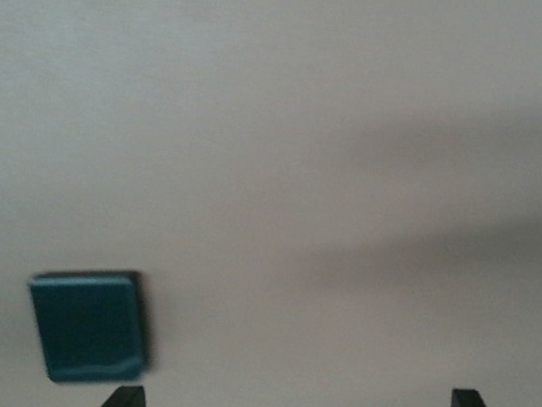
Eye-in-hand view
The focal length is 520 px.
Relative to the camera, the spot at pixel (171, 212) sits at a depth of 376 mm.
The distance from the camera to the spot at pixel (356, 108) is 344 mm.
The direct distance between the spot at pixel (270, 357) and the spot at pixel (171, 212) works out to 132 mm.
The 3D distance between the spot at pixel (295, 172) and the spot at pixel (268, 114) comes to 43 mm.
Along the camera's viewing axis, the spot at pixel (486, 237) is 354 mm out.
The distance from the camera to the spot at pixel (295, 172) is 359 mm.
